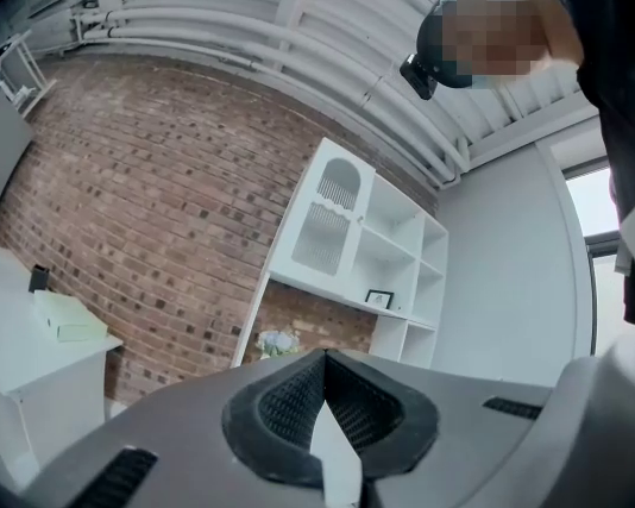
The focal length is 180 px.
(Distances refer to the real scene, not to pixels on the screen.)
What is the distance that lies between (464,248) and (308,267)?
1341 millimetres

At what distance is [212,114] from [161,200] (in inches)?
24.10

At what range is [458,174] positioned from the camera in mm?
1231

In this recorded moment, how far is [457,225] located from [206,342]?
76.53 inches

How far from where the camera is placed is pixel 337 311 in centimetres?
96.9

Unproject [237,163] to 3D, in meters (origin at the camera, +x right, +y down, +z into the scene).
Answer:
(-0.436, -0.491, 0.877)

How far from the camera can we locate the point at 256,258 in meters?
0.85

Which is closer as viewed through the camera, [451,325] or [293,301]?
[293,301]

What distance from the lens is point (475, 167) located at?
1259 mm

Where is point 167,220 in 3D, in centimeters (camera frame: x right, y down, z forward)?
(-70.9, -16.1, 70.5)

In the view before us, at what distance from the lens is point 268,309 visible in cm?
82.7

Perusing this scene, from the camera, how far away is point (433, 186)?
1.58m

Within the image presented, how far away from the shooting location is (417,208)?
0.95 metres

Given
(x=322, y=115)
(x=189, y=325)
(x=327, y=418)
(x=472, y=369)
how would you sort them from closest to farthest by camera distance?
1. (x=327, y=418)
2. (x=189, y=325)
3. (x=472, y=369)
4. (x=322, y=115)

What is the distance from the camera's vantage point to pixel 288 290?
883 millimetres

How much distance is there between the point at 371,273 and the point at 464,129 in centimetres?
157.6

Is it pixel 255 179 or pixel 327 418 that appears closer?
pixel 327 418

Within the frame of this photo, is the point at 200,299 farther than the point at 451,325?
No

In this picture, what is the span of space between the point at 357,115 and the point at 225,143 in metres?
0.91

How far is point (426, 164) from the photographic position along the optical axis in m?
1.32

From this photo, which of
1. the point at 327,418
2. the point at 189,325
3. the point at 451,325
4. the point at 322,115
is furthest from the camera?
the point at 322,115

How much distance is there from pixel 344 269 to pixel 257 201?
57.8 centimetres

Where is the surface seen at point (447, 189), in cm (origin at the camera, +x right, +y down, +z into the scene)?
(130.1, -65.9, 150.6)
